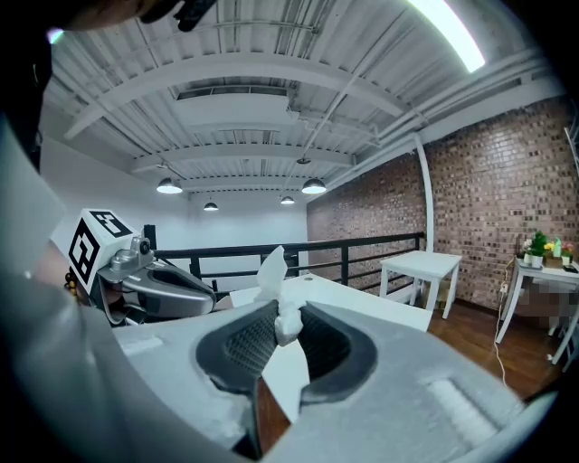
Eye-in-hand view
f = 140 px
Query: distance camera the spot at pixel (288,124)
Result: The estimated depth of the spot at pixel (288,124) from the camera is 1.64 m.
Query: distance camera the spot at pixel (393,256)
Result: The estimated depth of the spot at pixel (393,256) from the camera is 2.11 m.
Query: distance camera the spot at pixel (398,154)
Result: The estimated depth of the spot at pixel (398,154) from the camera is 1.85 m.
Query: distance camera the spot at pixel (216,232)
Result: The estimated depth of the spot at pixel (216,232) from the camera is 4.90 m.
Query: distance camera the spot at pixel (251,227)
Result: The estimated depth of the spot at pixel (251,227) from the camera is 5.23 m.
Query: distance camera the spot at pixel (369,155)
Result: The estimated depth of the spot at pixel (369,155) from the camera is 2.54 m.
